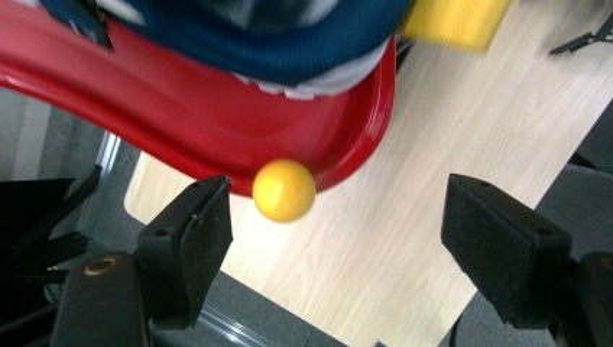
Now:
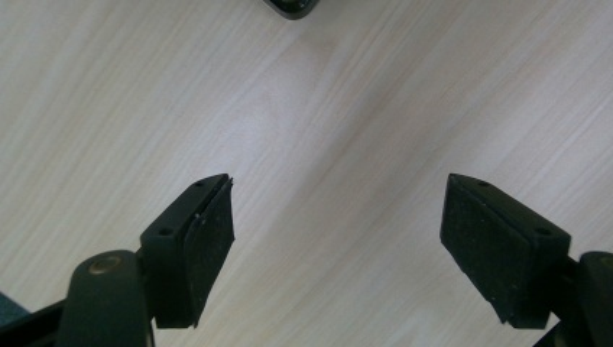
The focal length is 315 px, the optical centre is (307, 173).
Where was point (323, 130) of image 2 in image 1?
[367, 199]
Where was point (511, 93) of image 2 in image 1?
[446, 171]
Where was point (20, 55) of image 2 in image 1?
hidden
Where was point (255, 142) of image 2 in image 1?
[340, 209]
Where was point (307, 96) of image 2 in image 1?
[358, 187]
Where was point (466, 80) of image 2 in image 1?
[425, 169]
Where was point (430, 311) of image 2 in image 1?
[433, 272]
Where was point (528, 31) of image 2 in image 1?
[447, 145]
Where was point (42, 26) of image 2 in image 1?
hidden
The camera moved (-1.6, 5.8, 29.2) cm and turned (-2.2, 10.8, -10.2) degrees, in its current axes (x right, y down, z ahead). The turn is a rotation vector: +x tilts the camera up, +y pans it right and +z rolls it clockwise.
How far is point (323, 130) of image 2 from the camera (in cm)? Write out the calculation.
In image 1: (367, 199)
Lens distortion: small
Corrected for the turn = (367, 199) rotated by (2.2, -10.8, 10.2) degrees = (303, 191)
Parallax in y = 191 - 130 = 61 px
Pixels from centre = 191 - 173 = 18 px
Depth = (focal length * move down - pixels from centre * move ahead) / parallax = (315 * 5.8 - 18 * 29.2) / 61 = (1827 - 525.6) / 61 = 1301.4 / 61 = 21.3 cm
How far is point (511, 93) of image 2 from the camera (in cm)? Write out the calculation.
In image 1: (446, 171)
Lens distortion: small
Corrected for the turn = (446, 171) rotated by (2.2, -10.8, 10.2) degrees = (379, 177)
Parallax in x = 379 - 511 = -132 px
Pixels from centre = 379 - 307 = 72 px
Depth = (focal length * move right - pixels from centre * move ahead) / parallax = (315 * (-1.6) - 72 * 29.2) / (-132) = (-504 - 2102.4) / (-132) = -2606.4 / (-132) = 19.7 cm
